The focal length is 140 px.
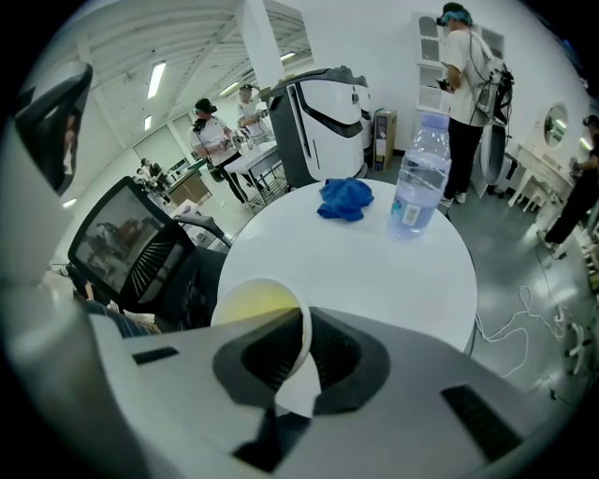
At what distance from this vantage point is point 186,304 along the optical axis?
0.390 meters

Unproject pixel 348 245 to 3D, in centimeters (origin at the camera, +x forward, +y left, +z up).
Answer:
(24.1, -7.5, -1.4)

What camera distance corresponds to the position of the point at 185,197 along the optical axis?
2.294 metres

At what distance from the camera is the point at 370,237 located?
0.783 feet

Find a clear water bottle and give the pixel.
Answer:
[420,178]

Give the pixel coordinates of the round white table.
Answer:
(374, 272)

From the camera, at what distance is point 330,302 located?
189 mm

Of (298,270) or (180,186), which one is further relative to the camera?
(180,186)

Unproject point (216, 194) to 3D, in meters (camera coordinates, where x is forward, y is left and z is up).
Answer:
(2.766, 1.997, 0.972)

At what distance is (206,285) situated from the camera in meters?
0.489

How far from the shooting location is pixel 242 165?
1.210 meters

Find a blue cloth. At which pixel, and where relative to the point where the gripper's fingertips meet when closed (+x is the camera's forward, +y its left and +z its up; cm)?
(343, 198), offset (15.5, -8.0, 12.8)

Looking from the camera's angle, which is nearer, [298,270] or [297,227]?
[298,270]

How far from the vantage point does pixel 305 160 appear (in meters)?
1.046

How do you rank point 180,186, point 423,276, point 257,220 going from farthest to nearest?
1. point 180,186
2. point 257,220
3. point 423,276

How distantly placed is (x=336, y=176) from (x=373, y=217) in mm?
910

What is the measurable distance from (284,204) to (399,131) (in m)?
2.083

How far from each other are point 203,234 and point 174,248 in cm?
76.0

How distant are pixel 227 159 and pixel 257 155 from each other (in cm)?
54.2

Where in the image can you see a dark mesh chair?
(140, 252)

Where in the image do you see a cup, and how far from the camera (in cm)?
(255, 308), 11.9 cm

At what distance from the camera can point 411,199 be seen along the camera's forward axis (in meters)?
0.159
